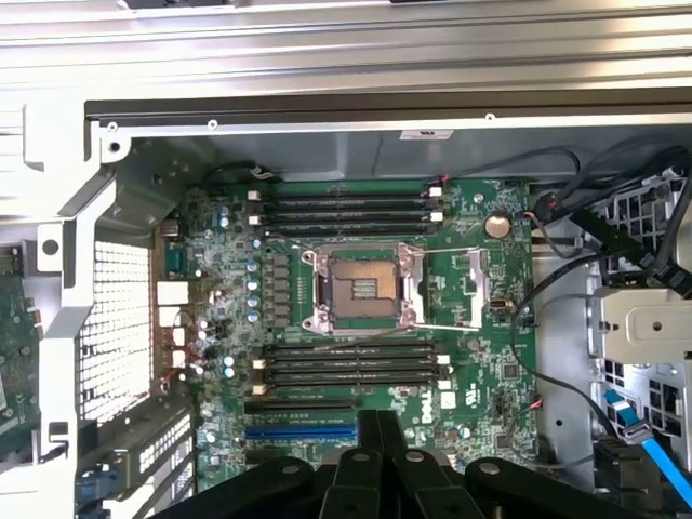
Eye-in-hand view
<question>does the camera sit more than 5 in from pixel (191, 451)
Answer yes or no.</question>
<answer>Yes.</answer>
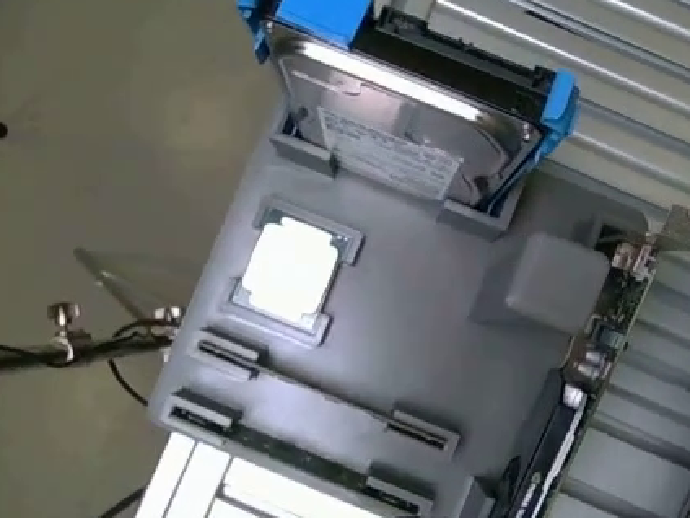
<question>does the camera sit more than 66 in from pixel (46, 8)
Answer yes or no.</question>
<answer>No.</answer>
